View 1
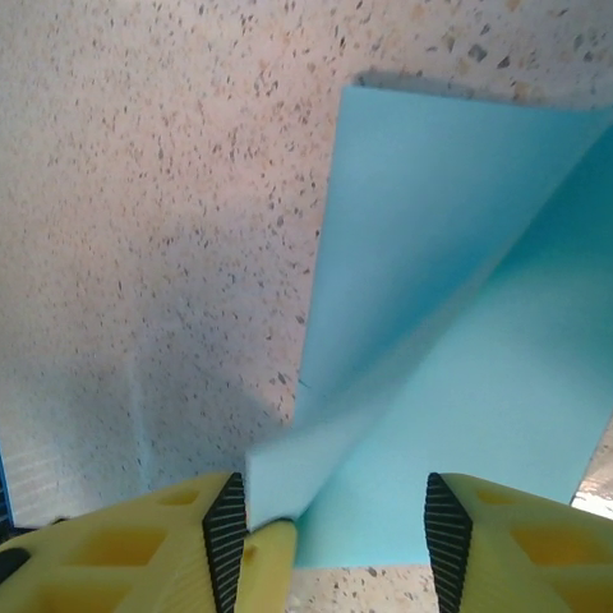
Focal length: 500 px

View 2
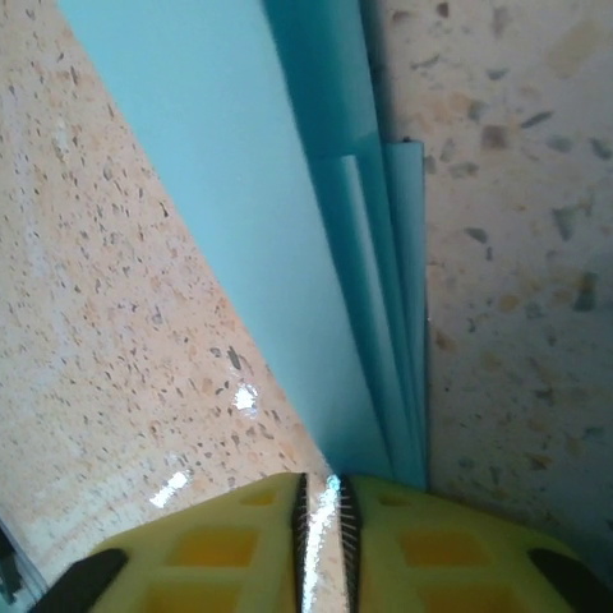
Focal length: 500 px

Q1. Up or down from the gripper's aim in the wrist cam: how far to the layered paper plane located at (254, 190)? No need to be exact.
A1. Nudge it 56 mm up.

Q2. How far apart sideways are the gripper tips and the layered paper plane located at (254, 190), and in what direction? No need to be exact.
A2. 11 mm to the left or so.

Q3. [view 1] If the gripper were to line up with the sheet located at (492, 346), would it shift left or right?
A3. Looks like right.

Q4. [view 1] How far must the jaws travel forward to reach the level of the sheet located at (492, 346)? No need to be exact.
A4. 42 mm ahead.

